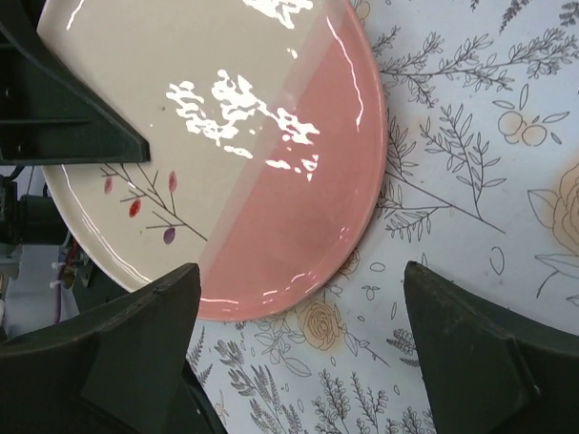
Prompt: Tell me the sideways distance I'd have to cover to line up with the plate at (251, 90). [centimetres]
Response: About 2.6 centimetres to the left, I think.

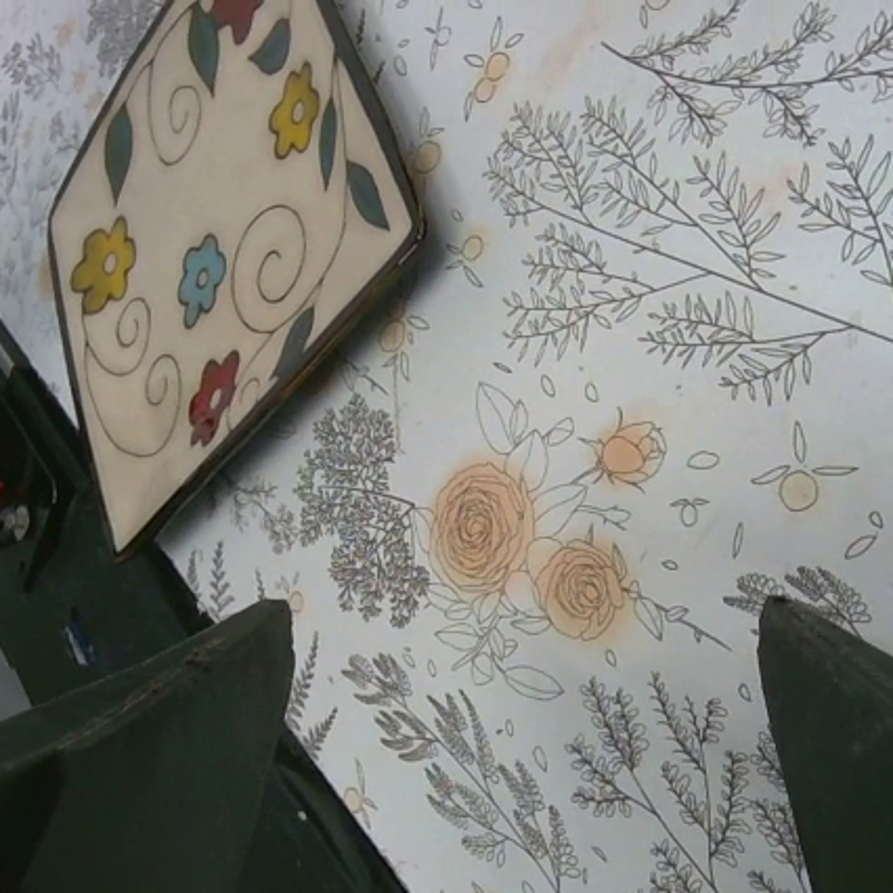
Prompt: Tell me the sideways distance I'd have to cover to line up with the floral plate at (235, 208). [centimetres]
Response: About 11.9 centimetres to the left, I think.

